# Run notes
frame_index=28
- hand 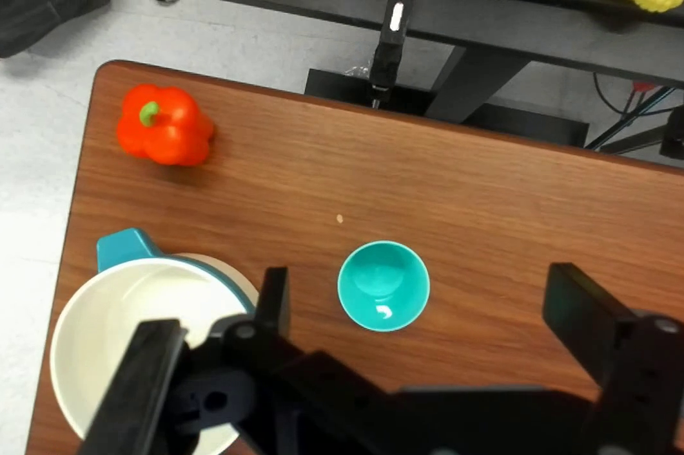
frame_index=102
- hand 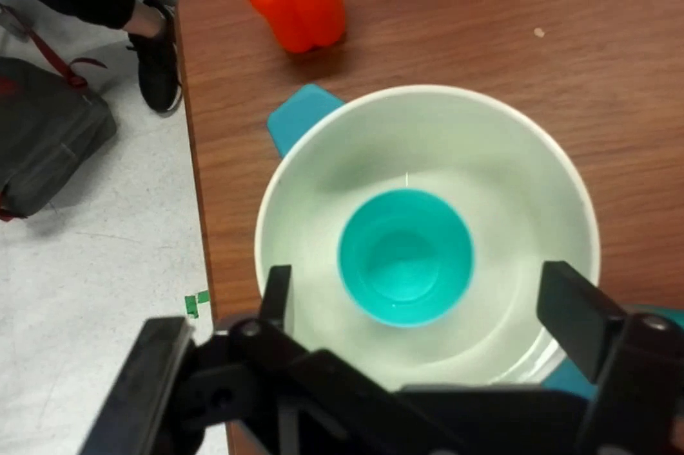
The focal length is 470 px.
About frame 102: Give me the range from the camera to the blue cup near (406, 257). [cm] 22.3 centimetres
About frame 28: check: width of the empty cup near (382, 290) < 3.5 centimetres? no
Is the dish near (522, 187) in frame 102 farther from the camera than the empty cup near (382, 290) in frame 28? no
